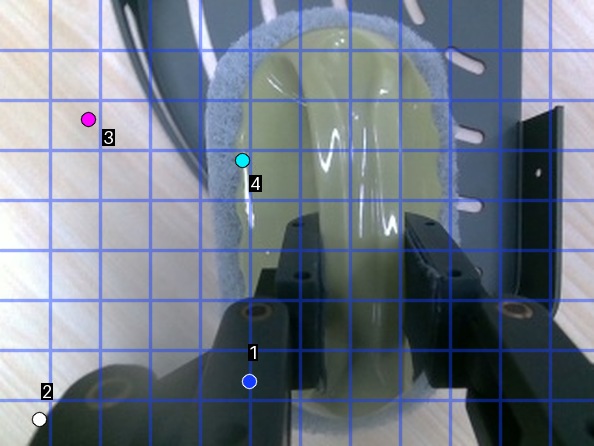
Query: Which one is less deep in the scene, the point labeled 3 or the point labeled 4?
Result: the point labeled 4
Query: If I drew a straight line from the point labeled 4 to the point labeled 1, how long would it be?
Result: 0.069 metres
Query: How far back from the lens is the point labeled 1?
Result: 0.056 metres
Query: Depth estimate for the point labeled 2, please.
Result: 0.238 metres
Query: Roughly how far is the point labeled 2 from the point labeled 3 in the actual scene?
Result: 0.172 metres
